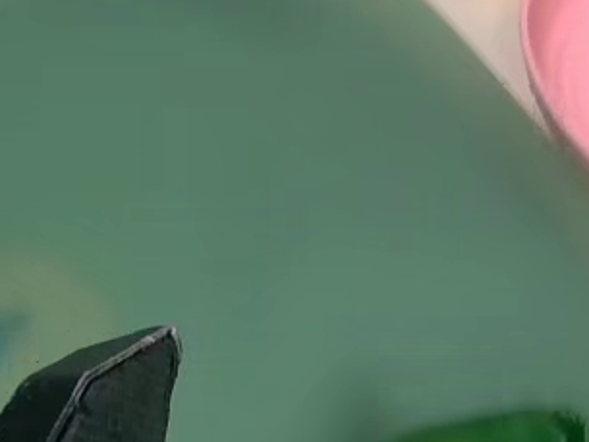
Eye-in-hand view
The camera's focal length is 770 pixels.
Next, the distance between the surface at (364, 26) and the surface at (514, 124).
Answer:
~0.072 meters.
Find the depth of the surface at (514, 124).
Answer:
~0.242 meters.
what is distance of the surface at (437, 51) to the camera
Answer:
~0.272 meters.
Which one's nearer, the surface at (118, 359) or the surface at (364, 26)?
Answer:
The surface at (118, 359).
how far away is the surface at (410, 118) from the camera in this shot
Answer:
~0.244 meters.
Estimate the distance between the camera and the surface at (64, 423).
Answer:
~0.070 meters.
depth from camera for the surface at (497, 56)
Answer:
~0.271 meters.
